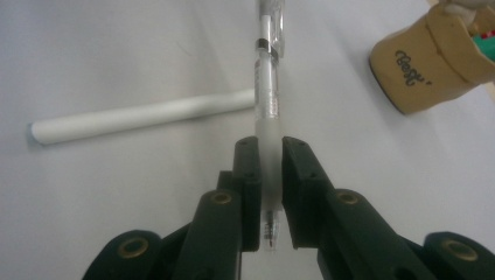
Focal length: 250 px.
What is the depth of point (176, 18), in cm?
18.6
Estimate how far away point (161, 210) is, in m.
0.136
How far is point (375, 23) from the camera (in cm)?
28.7
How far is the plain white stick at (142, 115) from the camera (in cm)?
13.6
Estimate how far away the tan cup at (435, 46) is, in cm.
20.4
